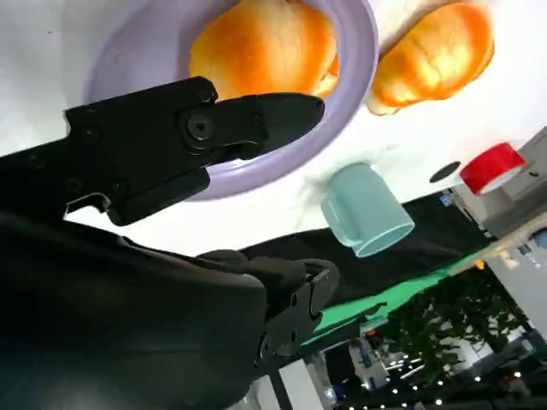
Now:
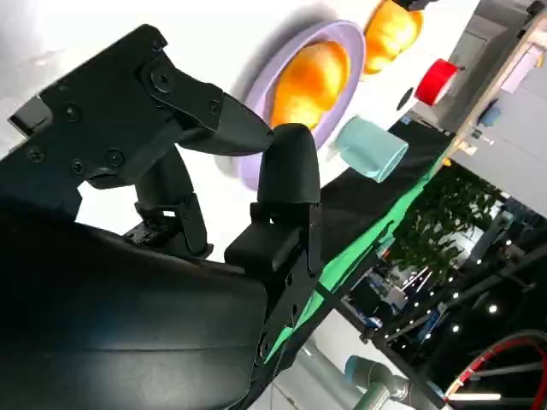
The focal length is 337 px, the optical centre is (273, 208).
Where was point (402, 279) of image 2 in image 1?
[391, 359]
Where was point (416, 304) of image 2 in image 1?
[395, 391]
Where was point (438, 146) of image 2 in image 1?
[470, 244]
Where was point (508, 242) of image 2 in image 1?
[517, 374]
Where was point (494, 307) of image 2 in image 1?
out of view
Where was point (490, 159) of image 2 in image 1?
[529, 281]
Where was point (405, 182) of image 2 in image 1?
[415, 267]
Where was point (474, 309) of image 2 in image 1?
out of view
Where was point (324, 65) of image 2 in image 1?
[273, 30]
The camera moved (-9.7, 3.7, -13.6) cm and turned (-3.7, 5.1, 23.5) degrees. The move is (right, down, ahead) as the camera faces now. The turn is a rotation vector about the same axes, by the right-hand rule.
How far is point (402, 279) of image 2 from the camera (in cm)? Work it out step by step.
In image 1: (391, 359)
Lens distortion: small
With the camera's turn undone = (391, 359) rotated by (3.7, -5.1, -23.5) degrees = (400, 280)
Shift in x = 400 − 402 = -2 px, too small to triangulate
Depth by eye ≈ 506.5 cm
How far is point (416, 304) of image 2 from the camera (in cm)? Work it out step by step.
In image 1: (395, 391)
Lens distortion: small
With the camera's turn undone = (395, 391) rotated by (3.7, -5.1, -23.5) degrees = (414, 305)
Shift in x = 414 − 416 = -2 px, too small to triangulate
Depth by eye ≈ 551.3 cm
